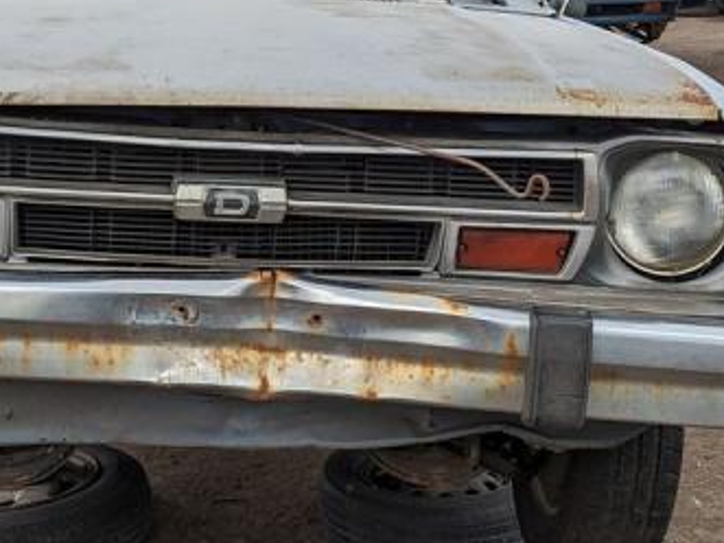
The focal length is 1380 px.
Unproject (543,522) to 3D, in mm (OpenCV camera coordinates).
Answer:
(341, 475, 2688)

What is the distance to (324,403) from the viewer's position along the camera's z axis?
2093 millimetres

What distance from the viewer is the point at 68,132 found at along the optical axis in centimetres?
206

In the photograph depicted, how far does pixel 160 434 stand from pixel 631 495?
0.89 metres

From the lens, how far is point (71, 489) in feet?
10.1

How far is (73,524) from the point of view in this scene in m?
3.00

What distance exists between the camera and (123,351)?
2.00m

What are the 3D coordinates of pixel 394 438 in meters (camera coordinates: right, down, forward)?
(0.05, 0.26, 2.17)

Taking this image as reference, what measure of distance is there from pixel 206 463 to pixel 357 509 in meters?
0.81

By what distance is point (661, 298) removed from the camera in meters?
2.23

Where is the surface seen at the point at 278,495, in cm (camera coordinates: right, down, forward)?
(-22, 58, 357)

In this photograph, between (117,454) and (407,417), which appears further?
(117,454)

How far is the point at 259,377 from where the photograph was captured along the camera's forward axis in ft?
6.59

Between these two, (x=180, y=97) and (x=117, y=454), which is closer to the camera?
(x=180, y=97)

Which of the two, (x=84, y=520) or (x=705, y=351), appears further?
(x=84, y=520)

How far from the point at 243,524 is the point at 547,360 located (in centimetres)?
153

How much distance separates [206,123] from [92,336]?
0.38 meters

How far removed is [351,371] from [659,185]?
614 millimetres

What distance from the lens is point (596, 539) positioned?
2572 millimetres

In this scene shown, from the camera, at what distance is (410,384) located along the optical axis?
2038mm

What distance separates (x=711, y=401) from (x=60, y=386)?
38.5 inches
